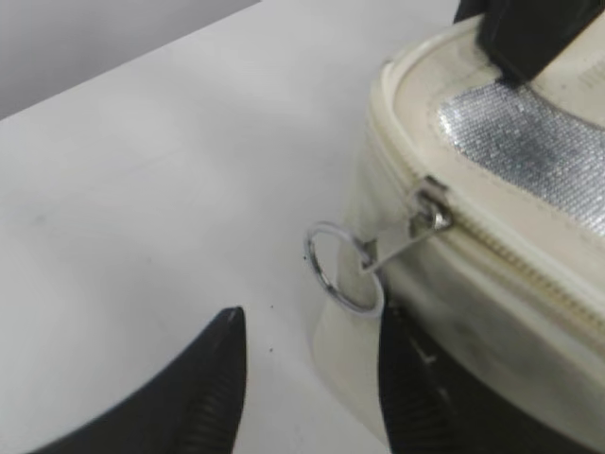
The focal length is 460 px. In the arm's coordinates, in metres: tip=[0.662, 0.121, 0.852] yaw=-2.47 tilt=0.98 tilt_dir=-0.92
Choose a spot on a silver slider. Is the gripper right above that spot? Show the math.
Silver slider: pixel (430, 213)
Spot straight below the gripper: (301, 425)
Gap right in the picture: about 0.022 m
Gap up in the picture: about 0.015 m
Picture right, in the arm's axes = (cos(yaw), sin(yaw)) = (cos(-2.47), sin(-2.47)) = (-0.783, -0.622)
Picture up, in the arm's axes = (-sin(yaw), cos(yaw)) = (0.622, -0.783)
Move = gap right * picture right + gap up * picture up = 0.022 * (-0.783, -0.622) + 0.015 * (0.622, -0.783) = (-0.008, -0.025) m
New position = tip + move = (0.662, 0.121) + (-0.008, -0.025) = (0.654, 0.096) m
Distance to move = sqrt((-0.008)^2 + (-0.025)^2) = 0.026 m
Lined up (within 0.02 m)? 0.026 >= 0.02, so no
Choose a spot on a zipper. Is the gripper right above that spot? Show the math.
Zipper: pixel (510, 256)
Spot straight below the gripper: (301, 425)
Gap right in the picture: about 0.036 m
Gap up in the picture: about 0.005 m
Picture right, in the arm's axes = (cos(yaw), sin(yaw)) = (cos(-2.47), sin(-2.47)) = (-0.783, -0.622)
Picture up, in the arm's axes = (-sin(yaw), cos(yaw)) = (0.622, -0.783)
Move = gap right * picture right + gap up * picture up = 0.036 * (-0.783, -0.622) + 0.005 * (0.622, -0.783) = (-0.025, -0.026) m
New position = tip + move = (0.662, 0.121) + (-0.025, -0.026) = (0.637, 0.095) m
Distance to move = sqrt((-0.025)^2 + (-0.026)^2) = 0.036 m
Lined up (within 0.02 m)? 0.036 >= 0.02, so no
